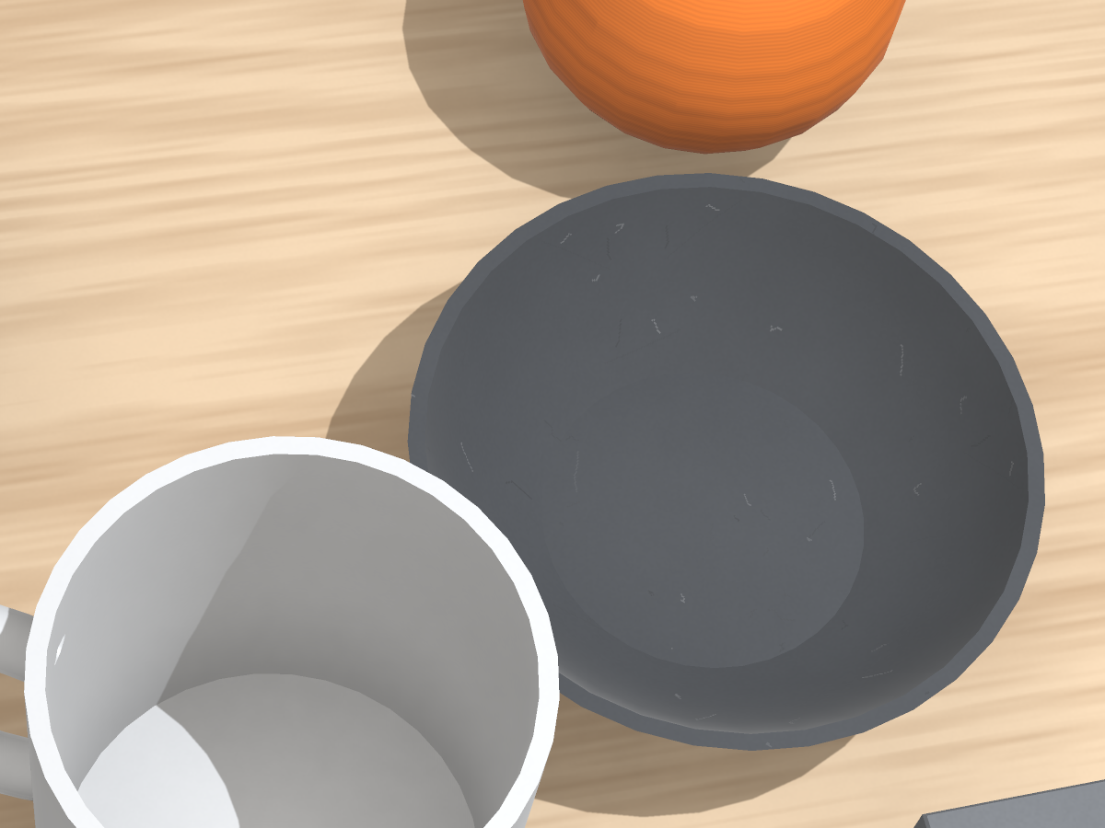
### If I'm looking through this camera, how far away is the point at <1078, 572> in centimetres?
57.4 centimetres

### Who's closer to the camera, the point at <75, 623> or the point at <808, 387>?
the point at <75, 623>

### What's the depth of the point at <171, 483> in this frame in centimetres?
46.1 centimetres

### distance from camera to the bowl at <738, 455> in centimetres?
57.2 centimetres

